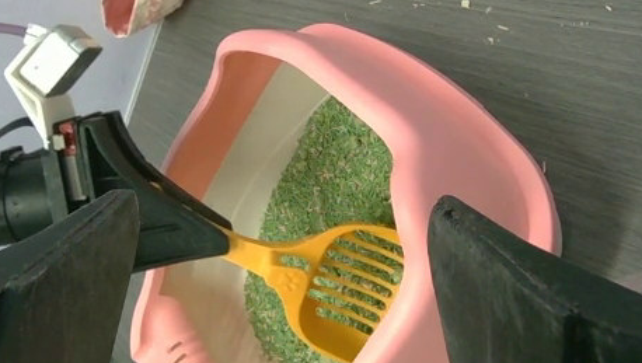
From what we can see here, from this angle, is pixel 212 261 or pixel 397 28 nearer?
pixel 397 28

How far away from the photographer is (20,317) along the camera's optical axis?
85 mm

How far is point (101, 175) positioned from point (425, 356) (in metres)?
0.218

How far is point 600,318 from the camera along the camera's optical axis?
0.250 feet

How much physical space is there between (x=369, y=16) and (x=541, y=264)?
1.510ft

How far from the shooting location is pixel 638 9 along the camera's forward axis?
1.247 ft

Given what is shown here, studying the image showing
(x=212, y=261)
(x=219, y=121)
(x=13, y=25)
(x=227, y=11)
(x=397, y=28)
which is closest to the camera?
(x=219, y=121)

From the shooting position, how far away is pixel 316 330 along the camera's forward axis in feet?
1.395

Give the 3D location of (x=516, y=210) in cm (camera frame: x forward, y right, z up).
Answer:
(32.2, 10.1, -1.5)

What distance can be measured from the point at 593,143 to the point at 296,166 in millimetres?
243

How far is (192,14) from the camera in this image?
731 mm

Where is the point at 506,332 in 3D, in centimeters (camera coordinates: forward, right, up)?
(10.0, 2.9, -2.4)

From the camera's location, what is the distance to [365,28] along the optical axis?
0.534 meters

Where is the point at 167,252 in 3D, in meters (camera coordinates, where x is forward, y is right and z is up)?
(0.393, -0.100, -0.046)

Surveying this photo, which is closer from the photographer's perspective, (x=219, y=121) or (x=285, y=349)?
(x=219, y=121)

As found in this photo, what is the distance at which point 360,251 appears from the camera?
42.1 centimetres

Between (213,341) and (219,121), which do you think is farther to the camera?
(213,341)

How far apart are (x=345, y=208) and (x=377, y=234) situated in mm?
78

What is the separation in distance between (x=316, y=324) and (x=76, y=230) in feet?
1.083

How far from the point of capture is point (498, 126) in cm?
34.4

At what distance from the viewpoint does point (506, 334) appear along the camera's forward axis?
10.0 centimetres

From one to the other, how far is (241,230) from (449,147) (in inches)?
11.30

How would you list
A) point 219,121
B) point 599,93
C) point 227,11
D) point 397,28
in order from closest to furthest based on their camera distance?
point 599,93
point 219,121
point 397,28
point 227,11
